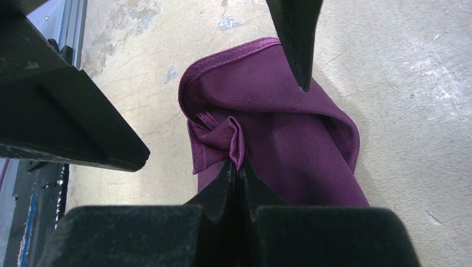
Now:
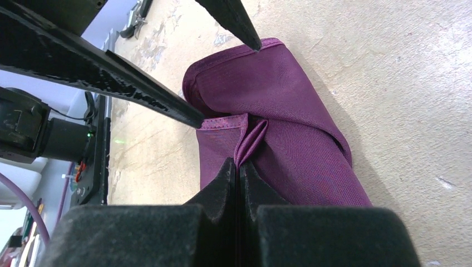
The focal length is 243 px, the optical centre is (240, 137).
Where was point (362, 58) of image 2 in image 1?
[376, 86]
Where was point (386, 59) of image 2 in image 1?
[399, 93]
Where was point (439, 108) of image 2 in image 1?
[440, 151]
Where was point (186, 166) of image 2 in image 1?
[172, 151]
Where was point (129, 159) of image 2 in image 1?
hidden
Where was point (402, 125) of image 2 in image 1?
[404, 159]
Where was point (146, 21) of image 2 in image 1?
out of view
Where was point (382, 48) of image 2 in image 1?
[398, 82]
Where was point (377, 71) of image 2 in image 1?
[389, 102]
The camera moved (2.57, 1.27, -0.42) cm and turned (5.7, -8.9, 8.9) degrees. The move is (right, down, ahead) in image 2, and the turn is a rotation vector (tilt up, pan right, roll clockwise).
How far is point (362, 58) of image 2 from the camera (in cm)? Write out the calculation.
In image 1: (376, 86)
Lens distortion: small
With the camera's turn undone = (376, 86) rotated by (-5.7, 8.9, -8.9) degrees = (418, 82)
Disparity in x = 418 − 362 = 56 px
Pixels from centre = 418 − 240 = 178 px
Depth = (focal length × move right − pixels from centre × move ahead) / disparity = (243 × 2.57 − 178 × (-0.42)) / 56 = (624.51 − (-74.76)) / 56 = 699.27 / 56 = 12.5 cm
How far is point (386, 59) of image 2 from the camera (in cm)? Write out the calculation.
In image 1: (399, 93)
Lens distortion: small
With the camera's turn undone = (399, 93) rotated by (-5.7, 8.9, -8.9) degrees = (447, 84)
Disparity in x = 447 − 386 = 61 px
Pixels from centre = 447 − 240 = 207 px
Depth = (focal length × move right − pixels from centre × move ahead) / disparity = (243 × 2.57 − 207 × (-0.42)) / 61 = (624.51 − (-86.94)) / 61 = 711.45 / 61 = 11.7 cm
